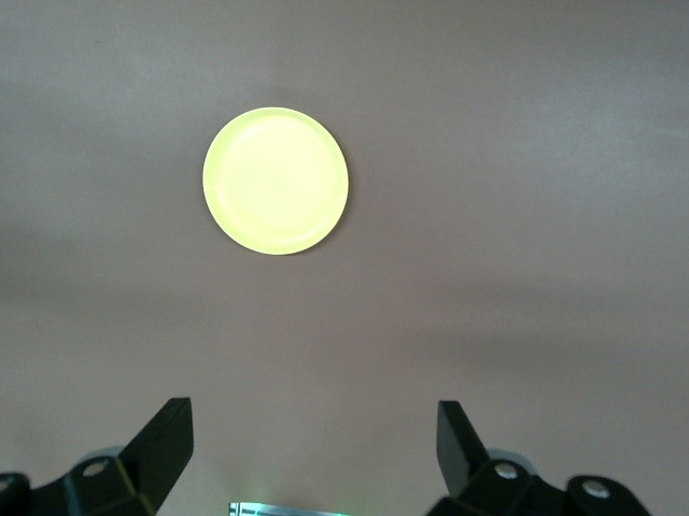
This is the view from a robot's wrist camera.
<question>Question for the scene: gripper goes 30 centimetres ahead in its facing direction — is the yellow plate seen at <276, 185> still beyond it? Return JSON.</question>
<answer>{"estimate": true}</answer>
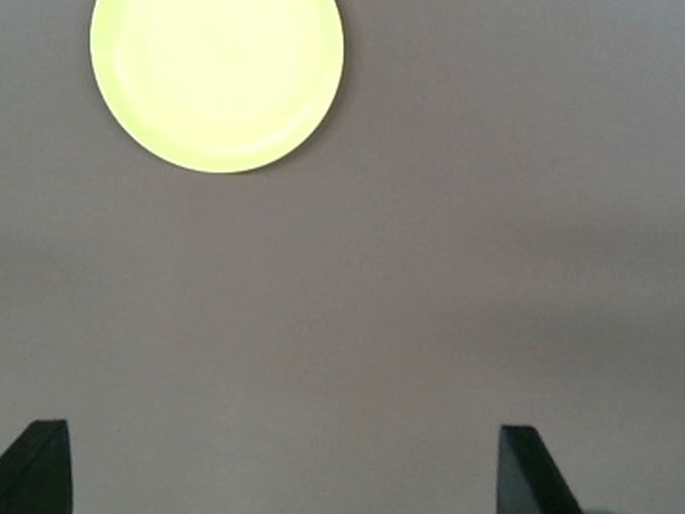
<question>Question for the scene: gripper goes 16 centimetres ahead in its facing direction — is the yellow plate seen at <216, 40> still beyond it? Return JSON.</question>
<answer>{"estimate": true}</answer>
